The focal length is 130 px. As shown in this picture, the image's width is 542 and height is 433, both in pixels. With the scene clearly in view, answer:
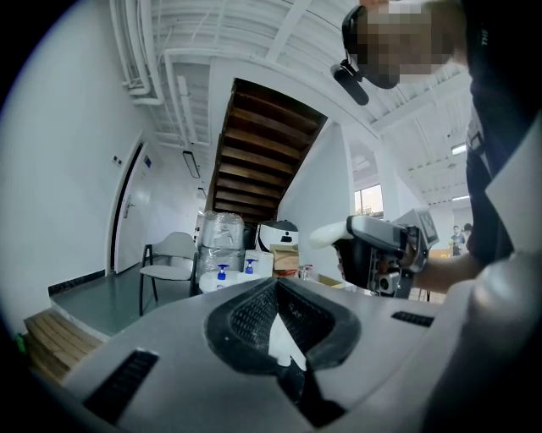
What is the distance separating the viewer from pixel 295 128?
5.314 ft

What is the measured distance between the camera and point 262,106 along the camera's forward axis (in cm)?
129.5

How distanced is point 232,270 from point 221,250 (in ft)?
0.860

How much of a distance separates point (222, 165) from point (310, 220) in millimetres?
1579

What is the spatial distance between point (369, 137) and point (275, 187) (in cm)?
177.3

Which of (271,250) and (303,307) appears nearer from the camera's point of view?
(303,307)

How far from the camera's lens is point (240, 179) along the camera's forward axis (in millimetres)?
2164

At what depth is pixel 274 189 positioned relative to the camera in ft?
7.930

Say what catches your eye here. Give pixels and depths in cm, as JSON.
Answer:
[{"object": "soap", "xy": [331, 235], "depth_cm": 15.5}]

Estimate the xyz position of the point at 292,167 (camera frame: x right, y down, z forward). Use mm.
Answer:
(327, -838, 2074)

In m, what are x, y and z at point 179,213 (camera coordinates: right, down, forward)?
(-2.840, -0.081, 3.348)

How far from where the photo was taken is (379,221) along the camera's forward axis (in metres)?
0.137

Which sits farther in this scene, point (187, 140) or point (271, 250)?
point (187, 140)

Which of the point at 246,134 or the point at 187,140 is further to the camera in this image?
the point at 187,140

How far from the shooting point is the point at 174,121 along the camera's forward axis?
144.2 centimetres

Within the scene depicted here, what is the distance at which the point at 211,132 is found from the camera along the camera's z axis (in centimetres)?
172.9

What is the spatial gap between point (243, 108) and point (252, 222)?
7.022 feet

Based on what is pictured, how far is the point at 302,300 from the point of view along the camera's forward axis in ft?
0.242
